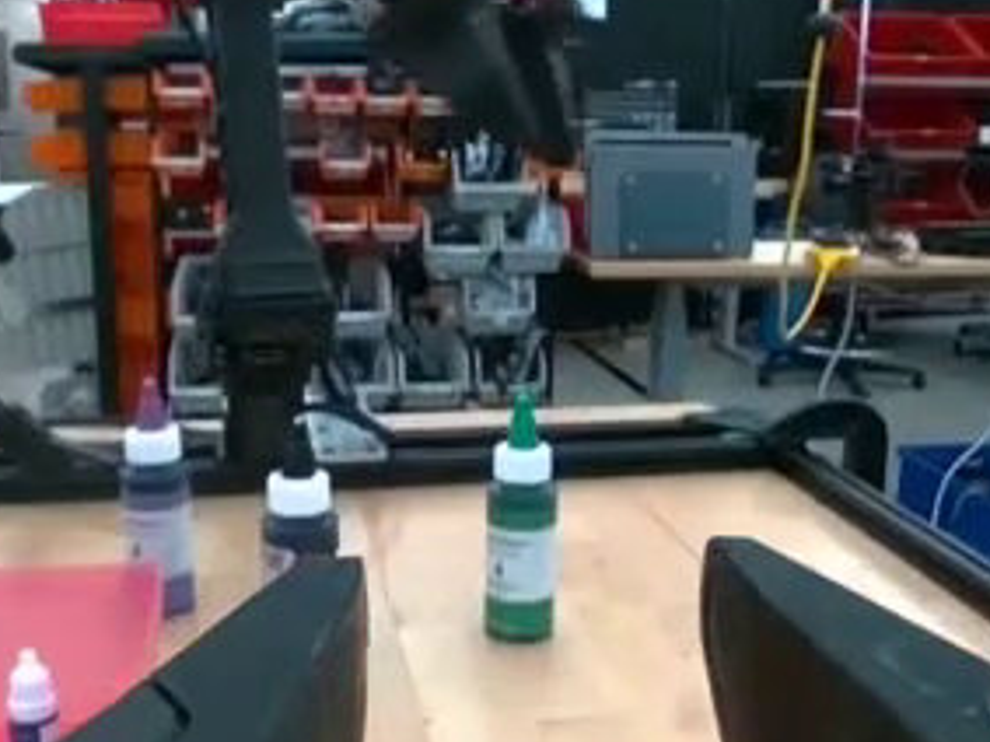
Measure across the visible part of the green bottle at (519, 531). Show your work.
Actual size ≈ 12.1 cm
Edge pixels: (519, 390), (519, 642)
Size in the image = 642 - 390 = 252 px
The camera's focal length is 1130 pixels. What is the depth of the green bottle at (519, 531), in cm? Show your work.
Distance = focal length * actual size / size in the image = 1130 * 12.1 / 252 = 54.3 cm
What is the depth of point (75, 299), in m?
2.47
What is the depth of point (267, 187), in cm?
72.0
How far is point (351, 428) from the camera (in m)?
0.79
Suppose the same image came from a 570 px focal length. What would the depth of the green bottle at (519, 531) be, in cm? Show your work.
Distance = focal length * actual size / size in the image = 570 * 12.1 / 252 = 27.4 cm
